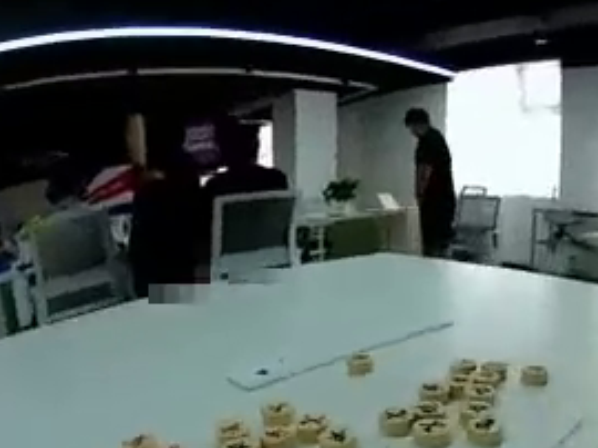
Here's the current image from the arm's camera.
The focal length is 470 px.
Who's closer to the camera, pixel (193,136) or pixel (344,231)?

Pixel (193,136).

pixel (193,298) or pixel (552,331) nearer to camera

Pixel (552,331).

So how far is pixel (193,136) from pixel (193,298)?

252.1 cm.

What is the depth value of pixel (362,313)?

66.7 cm.

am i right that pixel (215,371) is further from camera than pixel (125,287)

No.

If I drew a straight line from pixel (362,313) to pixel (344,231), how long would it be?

368.9 cm.

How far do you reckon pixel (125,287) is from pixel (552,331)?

219.3 cm.

